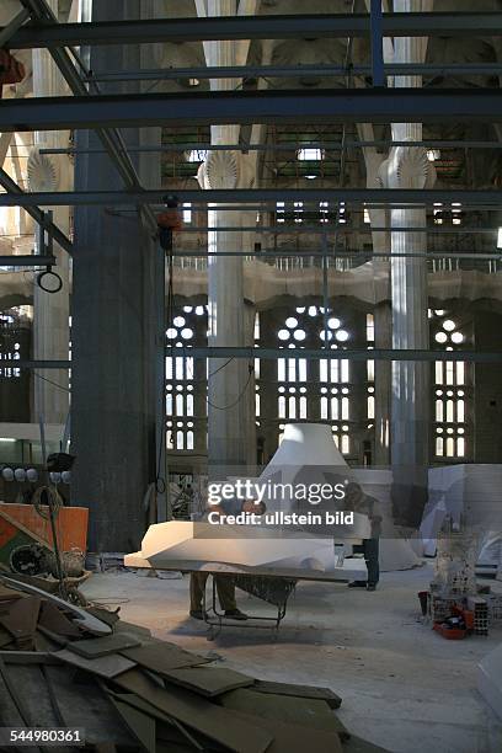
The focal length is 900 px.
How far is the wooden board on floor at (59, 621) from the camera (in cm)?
696.9
